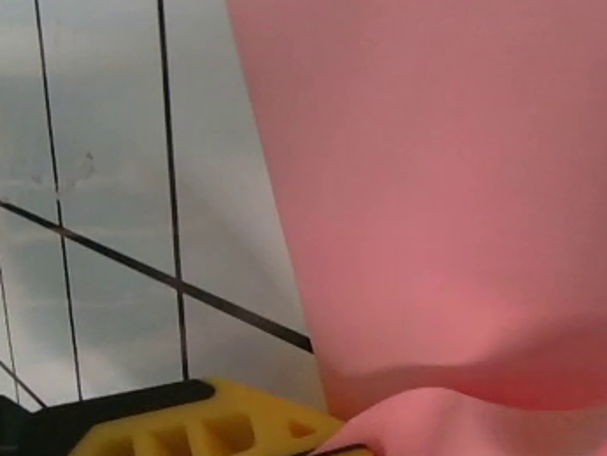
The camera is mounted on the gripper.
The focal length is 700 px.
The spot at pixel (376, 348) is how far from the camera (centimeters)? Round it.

15cm, roughly.

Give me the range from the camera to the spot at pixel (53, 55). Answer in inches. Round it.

Roughly 11in from the viewpoint.

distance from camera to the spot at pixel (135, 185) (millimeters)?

Maybe 234mm.

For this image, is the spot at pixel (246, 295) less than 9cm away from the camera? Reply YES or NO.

NO

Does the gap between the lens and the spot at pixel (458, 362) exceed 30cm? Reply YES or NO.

NO

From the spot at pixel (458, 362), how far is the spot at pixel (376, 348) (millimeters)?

About 24mm, straight-line.

